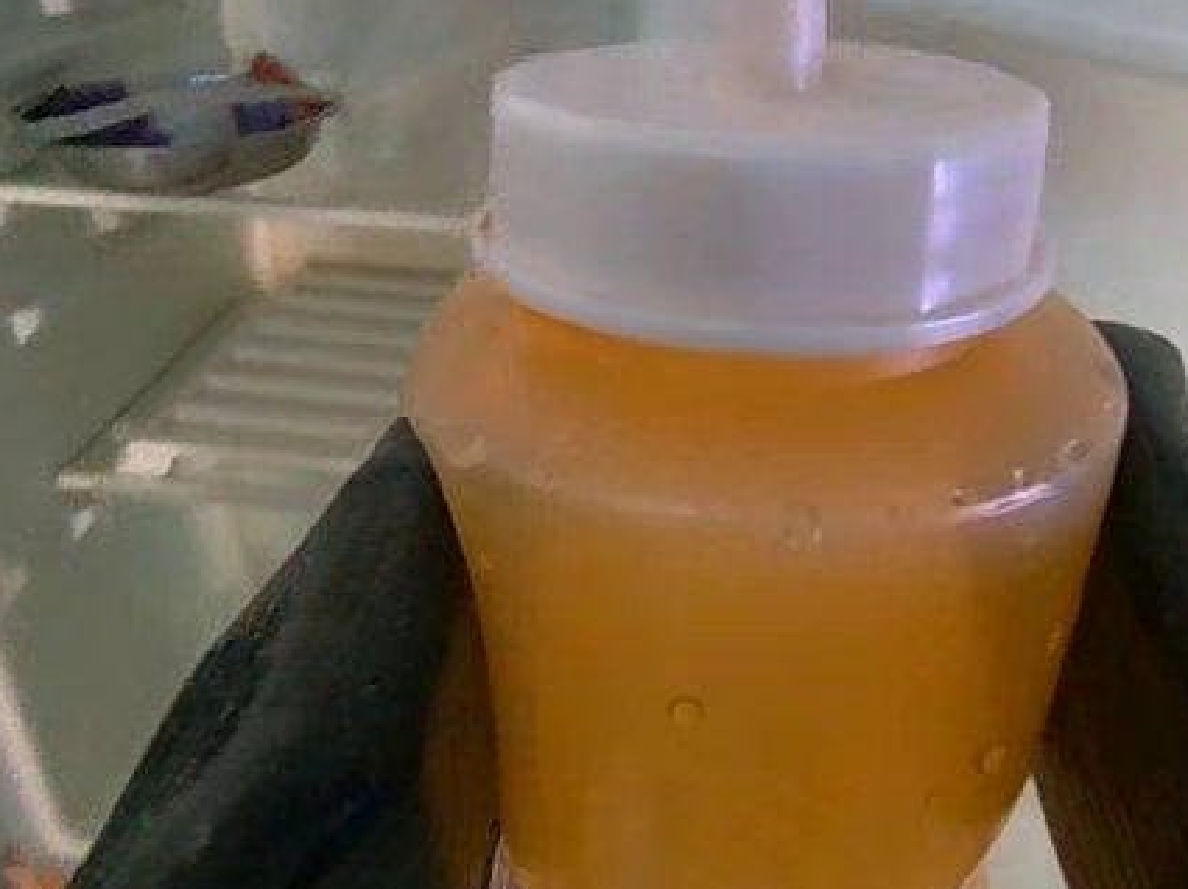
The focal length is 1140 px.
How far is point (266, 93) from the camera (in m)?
0.594
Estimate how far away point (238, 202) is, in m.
0.549
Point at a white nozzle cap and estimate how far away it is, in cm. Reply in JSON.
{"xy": [859, 216], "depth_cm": 5.8}
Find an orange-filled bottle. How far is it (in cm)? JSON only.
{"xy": [764, 415], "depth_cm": 6.2}
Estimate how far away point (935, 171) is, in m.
0.058
